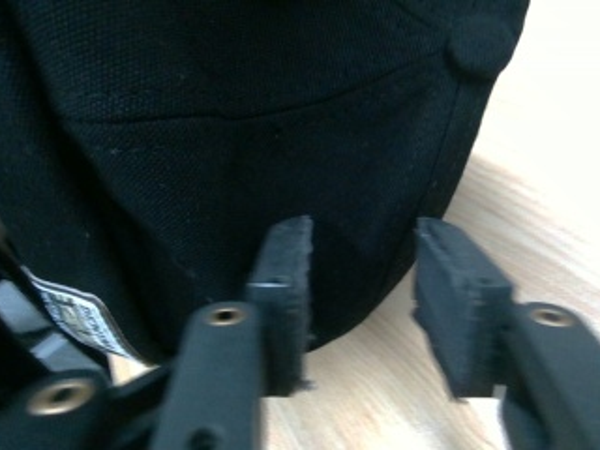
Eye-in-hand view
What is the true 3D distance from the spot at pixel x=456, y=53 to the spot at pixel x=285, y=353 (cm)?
7.9
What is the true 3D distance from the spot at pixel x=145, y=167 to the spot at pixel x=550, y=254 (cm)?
14.9
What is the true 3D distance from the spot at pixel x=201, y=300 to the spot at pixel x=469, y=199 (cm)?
13.7
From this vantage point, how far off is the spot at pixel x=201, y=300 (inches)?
3.9
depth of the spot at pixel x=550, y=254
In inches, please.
6.0
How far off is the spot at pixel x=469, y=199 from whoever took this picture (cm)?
18.5
